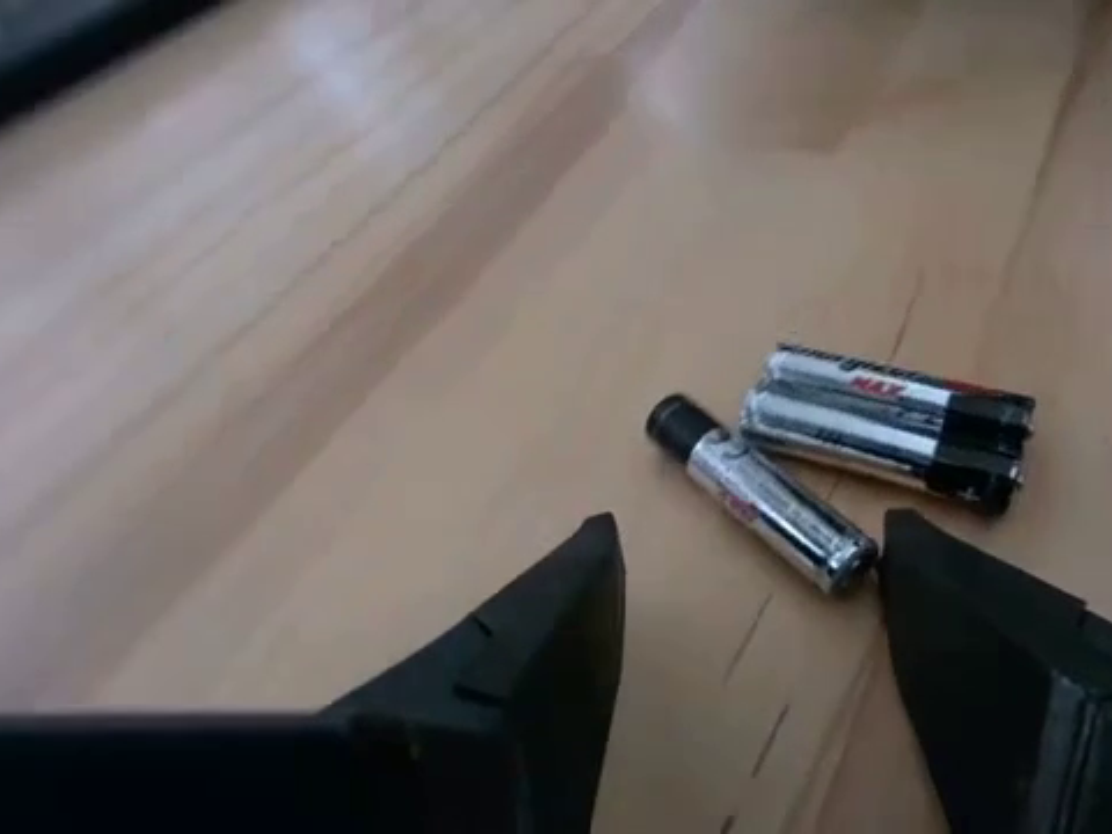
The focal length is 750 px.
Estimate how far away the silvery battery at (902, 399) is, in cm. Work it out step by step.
True span ≈ 3.9 cm
Endpoints: (764, 369), (1031, 428)
Span in pixels = √((1031 − 764)² + (428 − 369)²) = 273 px
Depth = focal length × true span ÷ span in pixels = 750 × 3.9 ÷ 273 = 10.7 cm
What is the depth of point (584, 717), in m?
0.080
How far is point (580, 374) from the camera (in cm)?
13.3
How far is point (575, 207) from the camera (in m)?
0.167
